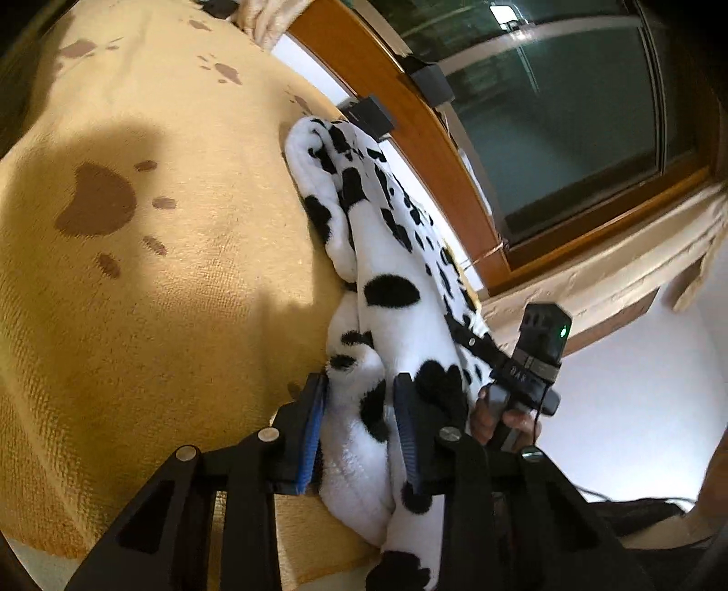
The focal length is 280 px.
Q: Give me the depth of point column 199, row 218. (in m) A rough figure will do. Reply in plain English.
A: Roughly 0.11 m from the viewpoint.
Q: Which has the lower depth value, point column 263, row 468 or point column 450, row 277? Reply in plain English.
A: point column 263, row 468
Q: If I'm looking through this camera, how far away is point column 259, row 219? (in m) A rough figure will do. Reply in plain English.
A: It's roughly 0.15 m from the lens.
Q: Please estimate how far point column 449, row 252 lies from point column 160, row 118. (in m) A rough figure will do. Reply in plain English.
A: 0.69 m
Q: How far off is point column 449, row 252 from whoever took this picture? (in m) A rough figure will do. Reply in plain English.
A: Estimated at 0.70 m.
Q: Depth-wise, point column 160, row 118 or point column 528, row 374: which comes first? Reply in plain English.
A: Point column 160, row 118 sits closer.
